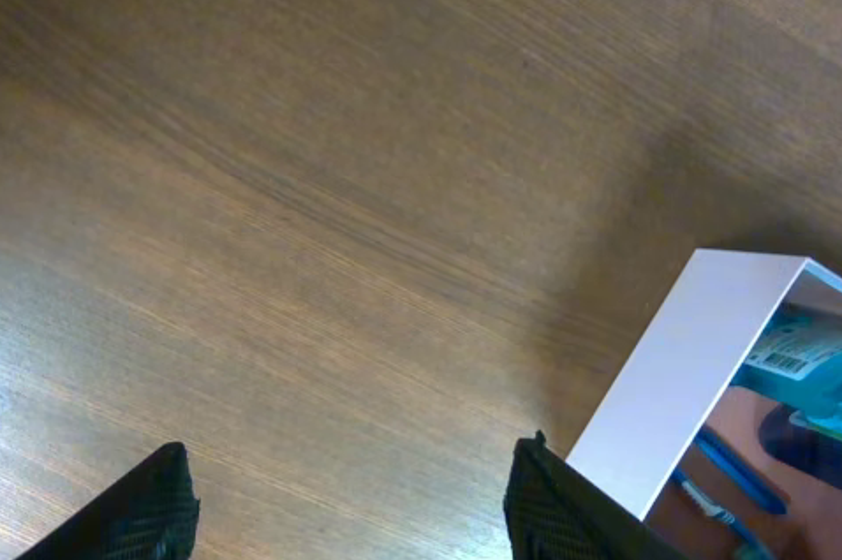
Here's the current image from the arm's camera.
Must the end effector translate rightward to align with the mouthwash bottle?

Yes.

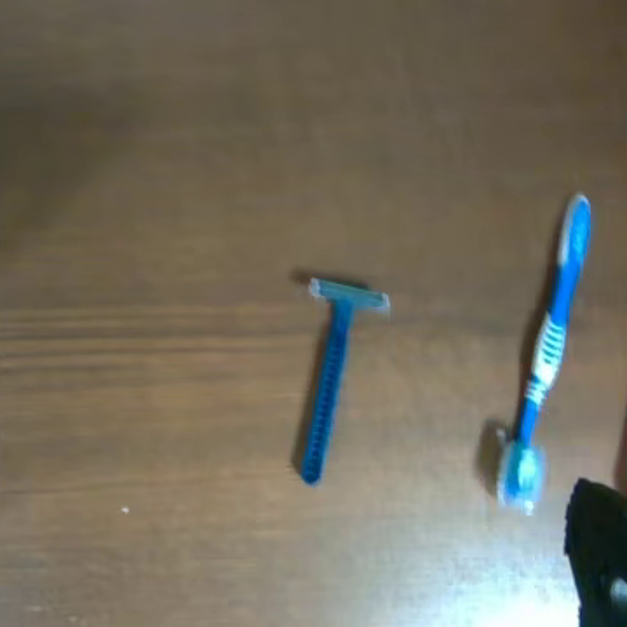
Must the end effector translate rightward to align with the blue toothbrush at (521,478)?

Yes.

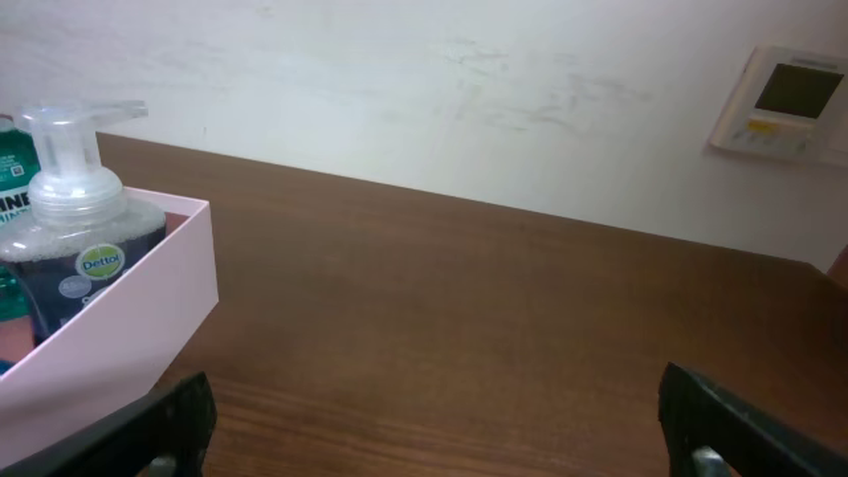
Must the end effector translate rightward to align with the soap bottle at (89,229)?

No.

